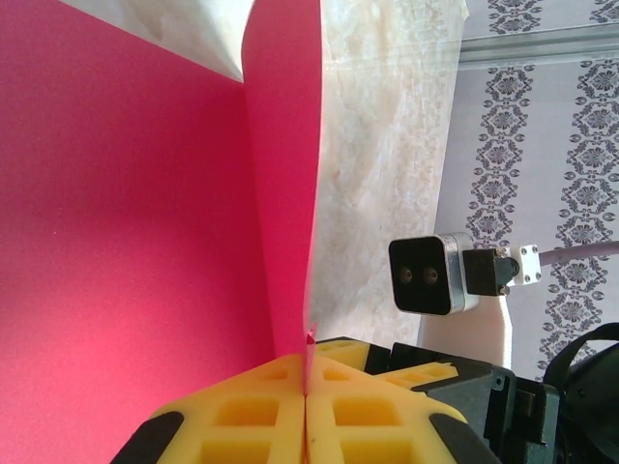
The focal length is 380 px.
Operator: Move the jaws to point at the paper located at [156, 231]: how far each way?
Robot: Shift it 5.1 centimeters left and 1.7 centimeters up.
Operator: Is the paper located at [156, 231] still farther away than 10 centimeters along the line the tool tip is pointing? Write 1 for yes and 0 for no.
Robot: 0
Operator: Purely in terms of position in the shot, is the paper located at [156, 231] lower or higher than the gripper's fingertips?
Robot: The paper located at [156, 231] is higher in the shot.
